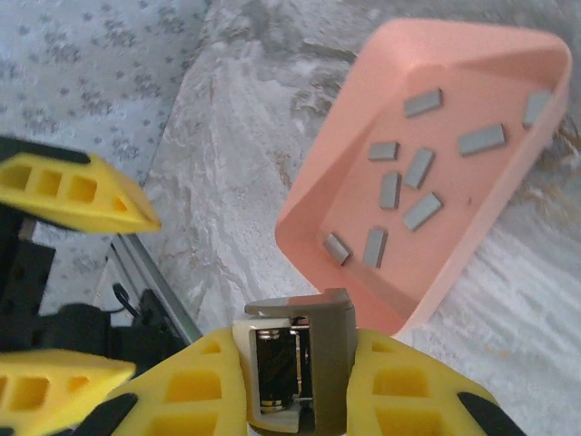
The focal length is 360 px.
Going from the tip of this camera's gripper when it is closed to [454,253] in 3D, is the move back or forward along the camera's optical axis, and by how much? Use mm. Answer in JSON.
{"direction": "forward", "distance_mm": 85}

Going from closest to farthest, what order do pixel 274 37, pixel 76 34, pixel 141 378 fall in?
1. pixel 141 378
2. pixel 274 37
3. pixel 76 34

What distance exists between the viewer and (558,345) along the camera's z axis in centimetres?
17.6

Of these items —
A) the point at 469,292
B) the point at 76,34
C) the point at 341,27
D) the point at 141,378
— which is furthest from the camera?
the point at 76,34

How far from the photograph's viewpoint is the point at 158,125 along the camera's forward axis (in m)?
0.64

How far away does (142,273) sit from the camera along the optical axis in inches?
21.45

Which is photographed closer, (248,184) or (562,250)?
(562,250)

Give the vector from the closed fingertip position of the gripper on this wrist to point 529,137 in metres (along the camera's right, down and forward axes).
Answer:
(0.110, -0.073, 0.070)

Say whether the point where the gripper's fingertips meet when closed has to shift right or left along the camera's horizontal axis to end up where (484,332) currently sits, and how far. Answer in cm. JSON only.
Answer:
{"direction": "right", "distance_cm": 10.9}

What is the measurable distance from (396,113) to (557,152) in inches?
4.34

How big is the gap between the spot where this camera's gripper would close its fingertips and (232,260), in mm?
299

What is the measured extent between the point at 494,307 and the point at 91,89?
0.62 metres

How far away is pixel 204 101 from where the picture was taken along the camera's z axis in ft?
1.66

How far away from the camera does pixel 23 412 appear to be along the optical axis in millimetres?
119

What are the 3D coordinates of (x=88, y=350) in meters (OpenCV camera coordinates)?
(-0.206, 0.133, 0.355)

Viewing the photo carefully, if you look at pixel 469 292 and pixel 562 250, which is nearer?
pixel 562 250

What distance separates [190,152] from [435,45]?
367 millimetres

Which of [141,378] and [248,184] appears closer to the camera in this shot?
[141,378]

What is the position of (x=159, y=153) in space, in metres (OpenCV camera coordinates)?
(-0.221, -0.108, 0.591)

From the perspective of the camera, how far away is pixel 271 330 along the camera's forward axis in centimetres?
7.4

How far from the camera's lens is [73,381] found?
0.13 m

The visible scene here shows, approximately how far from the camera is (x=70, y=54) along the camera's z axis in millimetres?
528

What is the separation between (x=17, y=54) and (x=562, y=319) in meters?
0.67

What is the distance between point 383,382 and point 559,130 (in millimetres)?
197

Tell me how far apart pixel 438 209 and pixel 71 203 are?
0.665 ft

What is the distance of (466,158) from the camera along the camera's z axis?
8.83 inches

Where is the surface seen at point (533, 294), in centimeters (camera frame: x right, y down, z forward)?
(12.9, 4.1, 18.7)
